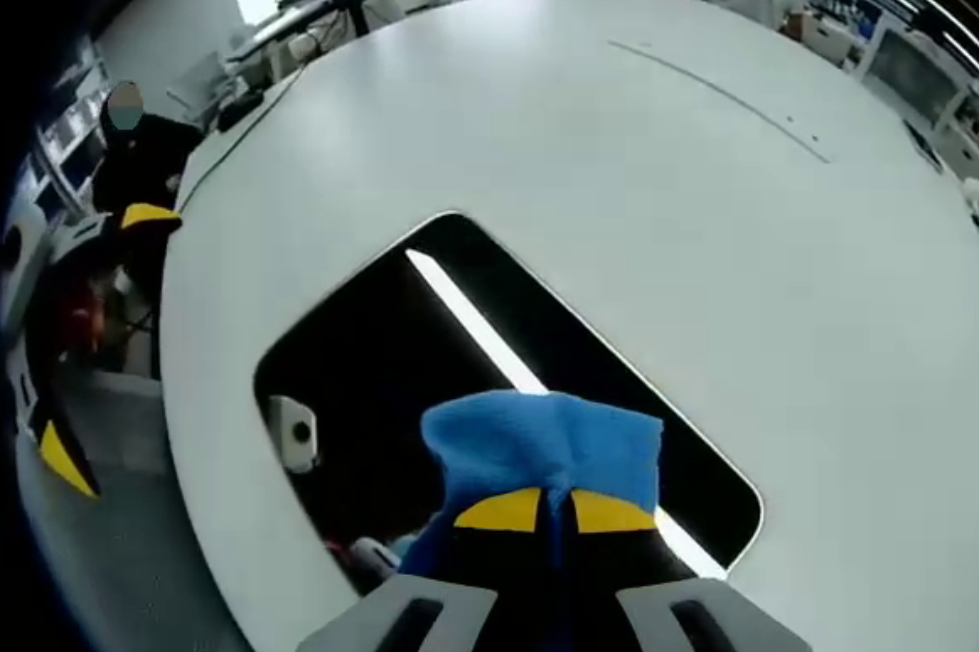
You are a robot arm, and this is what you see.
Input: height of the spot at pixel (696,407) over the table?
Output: It's 0 mm up.
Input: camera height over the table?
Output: The camera is at 150 mm.
